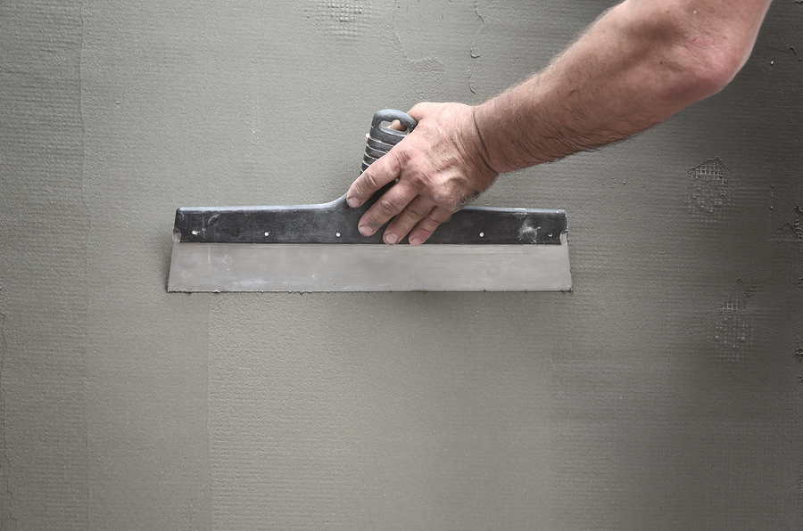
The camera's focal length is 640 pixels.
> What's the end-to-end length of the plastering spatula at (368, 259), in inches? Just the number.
15.3
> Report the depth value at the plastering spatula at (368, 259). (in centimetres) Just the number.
63.9
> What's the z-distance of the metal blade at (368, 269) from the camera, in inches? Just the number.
25.3
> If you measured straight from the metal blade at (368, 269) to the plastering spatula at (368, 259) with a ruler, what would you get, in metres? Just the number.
0.010
